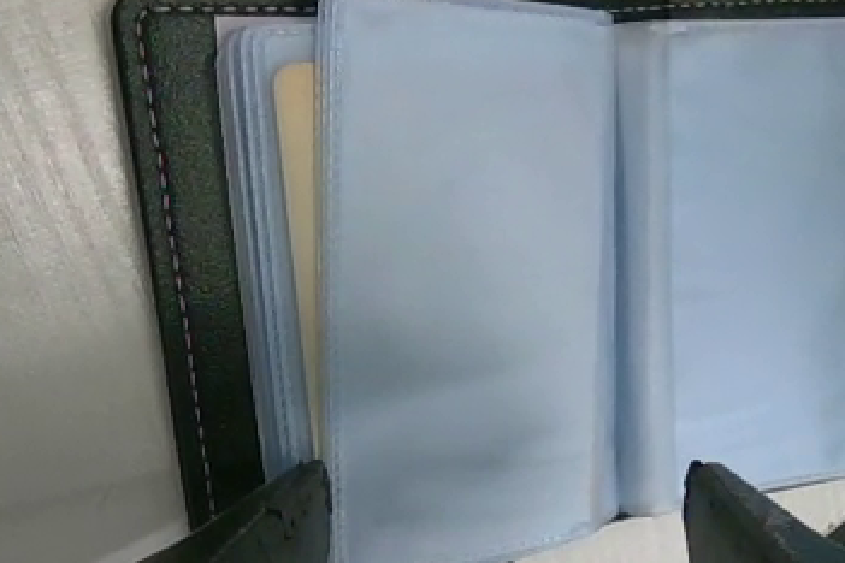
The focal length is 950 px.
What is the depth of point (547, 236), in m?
0.163
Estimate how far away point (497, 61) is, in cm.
15.1
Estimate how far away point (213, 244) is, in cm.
13.5
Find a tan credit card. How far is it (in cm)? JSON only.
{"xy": [297, 80], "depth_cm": 13.5}
